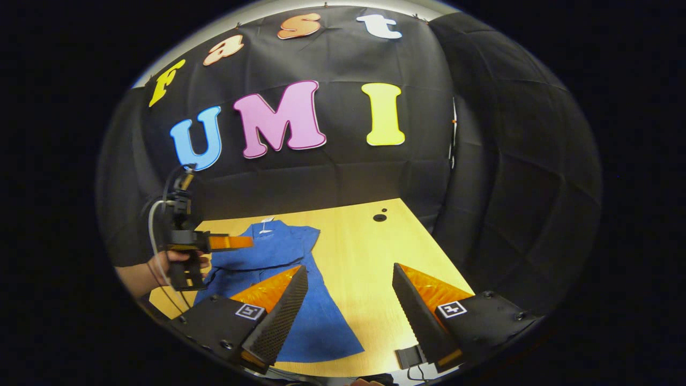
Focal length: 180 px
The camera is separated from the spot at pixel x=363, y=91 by 53.4 centimetres.
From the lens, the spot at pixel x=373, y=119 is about 59.2 centimetres away.
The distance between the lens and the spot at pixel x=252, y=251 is 47.5 centimetres.
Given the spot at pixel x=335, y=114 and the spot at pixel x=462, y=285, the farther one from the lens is the spot at pixel x=335, y=114.
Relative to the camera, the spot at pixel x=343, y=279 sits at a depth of 37.8 centimetres.
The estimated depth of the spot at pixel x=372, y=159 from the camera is 67.6 centimetres.
